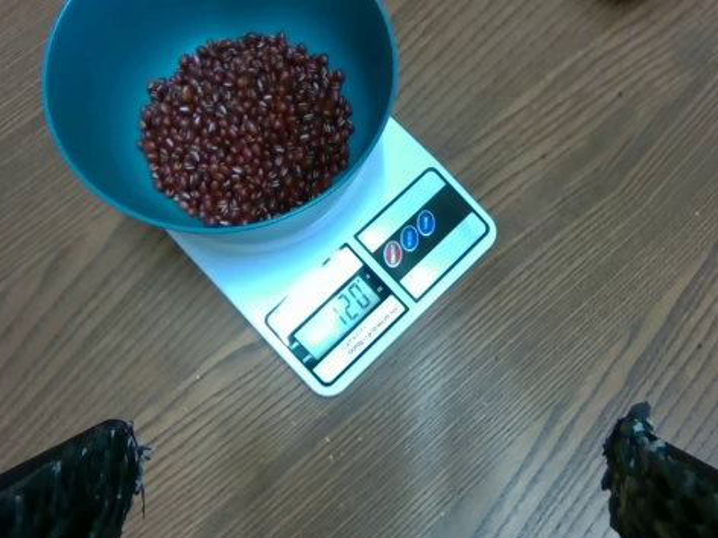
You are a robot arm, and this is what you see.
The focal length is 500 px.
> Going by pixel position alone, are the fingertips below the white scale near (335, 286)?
yes
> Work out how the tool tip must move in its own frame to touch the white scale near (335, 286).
2.6 cm left / 6.4 cm down / 19.3 cm forward
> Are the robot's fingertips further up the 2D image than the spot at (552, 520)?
yes
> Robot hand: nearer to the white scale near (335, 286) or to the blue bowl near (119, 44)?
white scale
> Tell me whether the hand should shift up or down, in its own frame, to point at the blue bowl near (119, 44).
up
